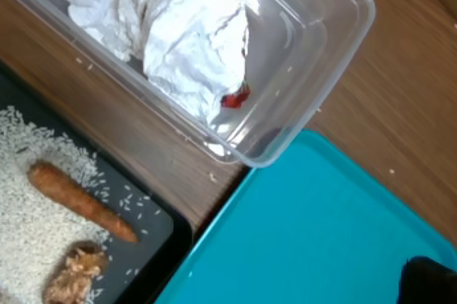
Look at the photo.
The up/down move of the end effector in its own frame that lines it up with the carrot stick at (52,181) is 5.7 in down.
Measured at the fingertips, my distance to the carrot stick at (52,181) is 12.5 in.
